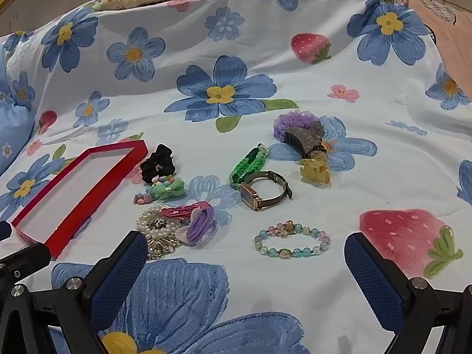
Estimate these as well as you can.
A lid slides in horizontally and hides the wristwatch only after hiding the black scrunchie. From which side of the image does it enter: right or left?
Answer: Left.
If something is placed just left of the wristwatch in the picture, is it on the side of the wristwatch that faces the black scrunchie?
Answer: Yes.
